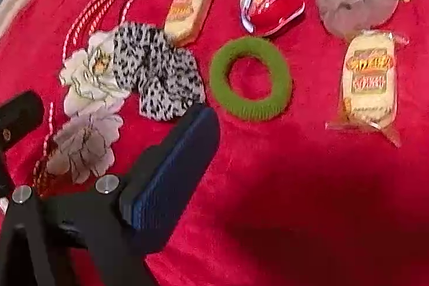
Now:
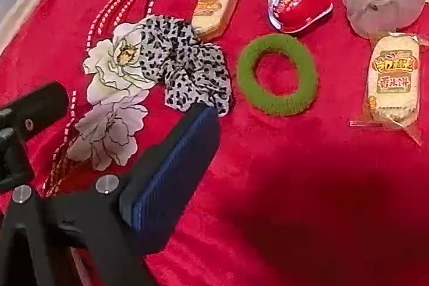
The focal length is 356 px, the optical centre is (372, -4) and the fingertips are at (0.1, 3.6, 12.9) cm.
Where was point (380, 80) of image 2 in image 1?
[355, 81]
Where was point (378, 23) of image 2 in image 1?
[351, 21]
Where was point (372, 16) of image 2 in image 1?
[345, 14]
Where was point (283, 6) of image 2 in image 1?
[254, 8]
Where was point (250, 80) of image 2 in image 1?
[223, 85]
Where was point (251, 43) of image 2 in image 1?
[223, 48]
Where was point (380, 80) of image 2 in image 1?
[355, 81]
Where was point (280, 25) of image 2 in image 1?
[252, 28]
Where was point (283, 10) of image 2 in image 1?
[255, 13]
